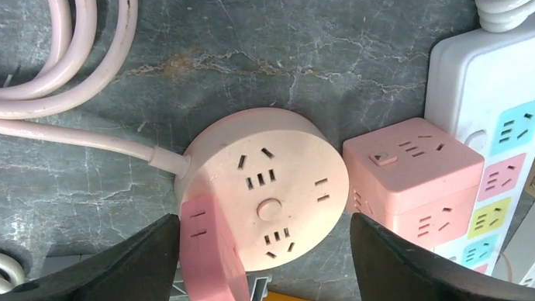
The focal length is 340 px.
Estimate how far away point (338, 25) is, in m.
0.174
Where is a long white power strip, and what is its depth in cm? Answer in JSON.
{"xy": [496, 70], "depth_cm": 18.2}
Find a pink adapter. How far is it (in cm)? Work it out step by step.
Position in the image: (414, 169)
Edges: (343, 145), (473, 207)
Size in pixels = √((473 − 343)² + (207 − 145)²) = 144 px
Real size ≈ 8.3 cm
Distance = focal length × real size ÷ size in pixels = 340 × 8.3 ÷ 144 = 19.6 cm
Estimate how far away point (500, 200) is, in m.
0.254
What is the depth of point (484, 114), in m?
0.198
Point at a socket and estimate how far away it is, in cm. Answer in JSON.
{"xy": [266, 165], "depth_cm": 17.4}
